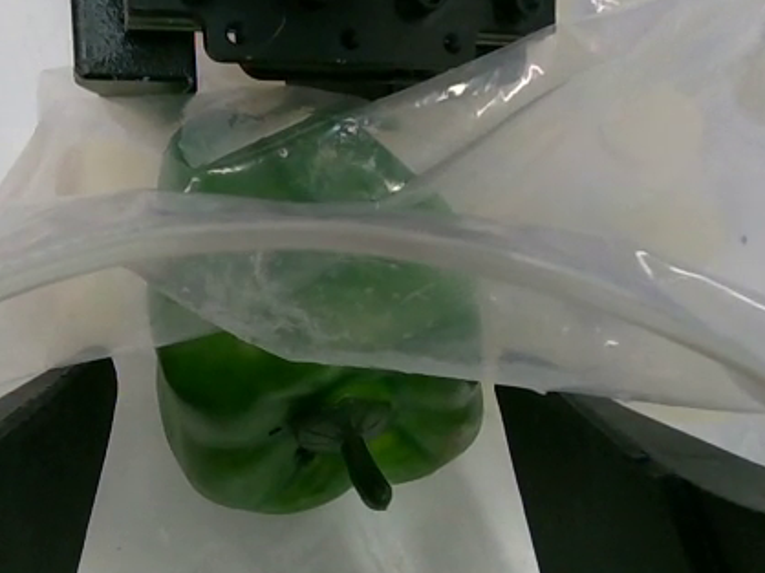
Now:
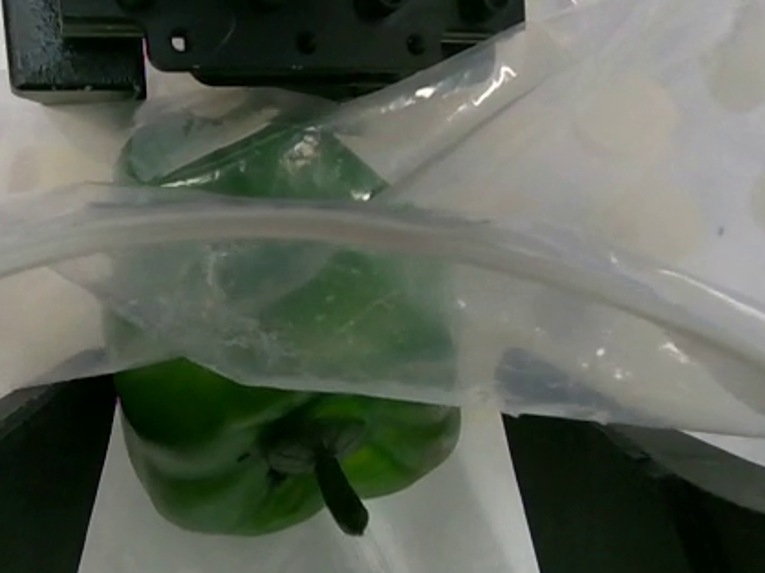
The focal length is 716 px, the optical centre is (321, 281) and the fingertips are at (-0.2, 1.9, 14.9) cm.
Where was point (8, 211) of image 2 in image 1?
[71, 213]
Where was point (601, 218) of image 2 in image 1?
[624, 221]
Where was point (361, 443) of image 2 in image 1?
[386, 427]
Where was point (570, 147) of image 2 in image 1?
[595, 151]
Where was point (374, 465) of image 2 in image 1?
[397, 451]
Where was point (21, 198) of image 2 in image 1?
[80, 200]
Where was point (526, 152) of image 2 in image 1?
[552, 149]
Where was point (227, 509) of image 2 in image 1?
[257, 484]
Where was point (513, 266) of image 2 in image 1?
[532, 280]
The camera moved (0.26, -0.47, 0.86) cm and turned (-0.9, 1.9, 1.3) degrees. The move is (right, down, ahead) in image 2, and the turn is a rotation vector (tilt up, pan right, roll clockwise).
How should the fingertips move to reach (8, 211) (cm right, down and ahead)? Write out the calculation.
In image 1: (71, 213)
Lens distortion: too large to triangulate
Depth ≈ 19.1 cm
Right of the camera = (x - centre x) · depth / focal length = (8 - 321) · 19.1 / 716 = -8.3 cm
Down from the camera = (y - centre y) · depth / focal length = (211 - 281) · 19.1 / 716 = -1.9 cm
From the fingertips = (right, down, depth) - fingertips = (-8.3, -1.9, 19.1) - (-0.2, 1.9, 14.9) = (-8.1, -3.8, 4.2) cm
Is that point where the fingertips would close? no
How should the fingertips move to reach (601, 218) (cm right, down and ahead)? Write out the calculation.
In image 1: (624, 221)
Lens distortion: small, but the parallax is too slight for a reliable depth
Depth ≈ 21.0 cm
Right of the camera = (x - centre x) · depth / focal length = (601 - 321) · 21.0 / 716 = 8.2 cm
Down from the camera = (y - centre y) · depth / focal length = (218 - 281) · 21.0 / 716 = -1.8 cm
From the fingertips = (right, down, depth) - fingertips = (8.2, -1.8, 21.0) - (-0.2, 1.9, 14.9) = (8.4, -3.7, 6.1) cm
Is that point where the fingertips would close? no
